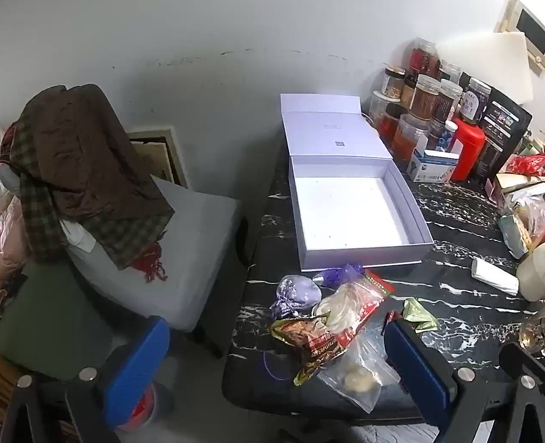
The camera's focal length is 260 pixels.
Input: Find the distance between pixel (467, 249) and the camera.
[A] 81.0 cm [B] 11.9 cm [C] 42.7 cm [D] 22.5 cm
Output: C
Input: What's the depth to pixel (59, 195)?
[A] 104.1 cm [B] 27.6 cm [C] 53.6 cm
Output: C
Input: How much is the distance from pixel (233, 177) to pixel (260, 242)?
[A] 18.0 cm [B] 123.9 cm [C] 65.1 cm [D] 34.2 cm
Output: C
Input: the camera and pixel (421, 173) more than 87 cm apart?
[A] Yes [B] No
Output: B
